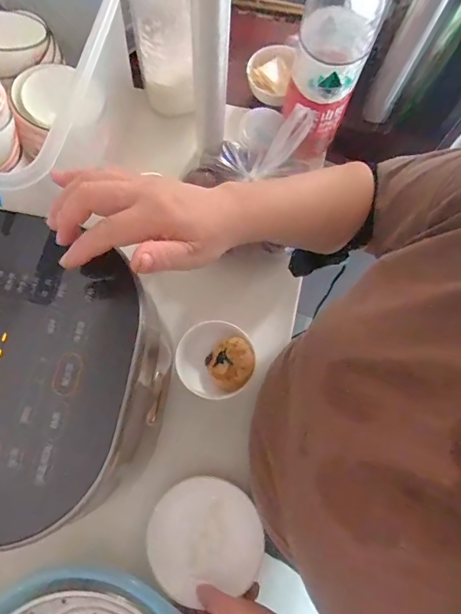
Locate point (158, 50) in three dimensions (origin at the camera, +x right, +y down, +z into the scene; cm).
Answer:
(-9.8, -34.2, 52.1)

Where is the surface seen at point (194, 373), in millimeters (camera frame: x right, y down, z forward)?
(-47, 84, 487)

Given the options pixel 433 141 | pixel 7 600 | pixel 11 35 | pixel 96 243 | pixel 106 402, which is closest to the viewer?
pixel 96 243

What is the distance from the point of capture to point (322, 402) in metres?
0.294

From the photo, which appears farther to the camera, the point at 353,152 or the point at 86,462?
the point at 353,152

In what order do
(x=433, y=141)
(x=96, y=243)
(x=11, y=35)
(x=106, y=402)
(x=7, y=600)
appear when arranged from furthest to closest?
(x=433, y=141), (x=11, y=35), (x=7, y=600), (x=106, y=402), (x=96, y=243)

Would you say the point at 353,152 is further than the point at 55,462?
Yes

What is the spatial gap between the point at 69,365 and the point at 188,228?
135 millimetres

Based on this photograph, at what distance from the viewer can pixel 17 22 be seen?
49.7 centimetres

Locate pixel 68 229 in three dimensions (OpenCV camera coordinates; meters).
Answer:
(-0.113, -0.054, 0.264)

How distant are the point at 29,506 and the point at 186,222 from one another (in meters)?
0.220

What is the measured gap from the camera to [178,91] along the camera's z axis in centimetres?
58.6

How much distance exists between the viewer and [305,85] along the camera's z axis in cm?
48.9

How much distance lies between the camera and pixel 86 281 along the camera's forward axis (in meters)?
0.300

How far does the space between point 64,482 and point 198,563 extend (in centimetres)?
27.3

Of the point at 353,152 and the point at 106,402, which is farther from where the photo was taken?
the point at 353,152

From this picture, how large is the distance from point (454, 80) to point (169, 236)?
0.578 meters

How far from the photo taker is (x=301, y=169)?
0.546m

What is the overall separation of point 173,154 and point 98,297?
0.493 m

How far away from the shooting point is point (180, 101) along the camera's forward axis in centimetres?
60.4

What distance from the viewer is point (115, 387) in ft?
0.943

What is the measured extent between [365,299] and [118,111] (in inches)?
22.12

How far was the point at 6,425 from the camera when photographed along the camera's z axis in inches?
10.47
